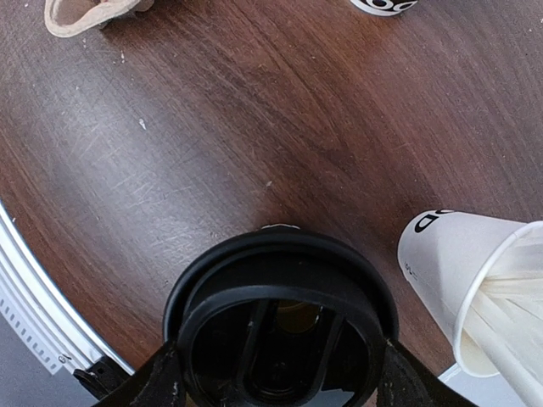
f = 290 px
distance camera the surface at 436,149 19.8 centimeters.
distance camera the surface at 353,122 19.6 centimeters.
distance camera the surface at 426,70 18.8 centimeters.
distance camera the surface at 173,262 21.2 centimeters.
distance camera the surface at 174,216 20.7 centimeters.
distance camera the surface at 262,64 18.9 centimeters.
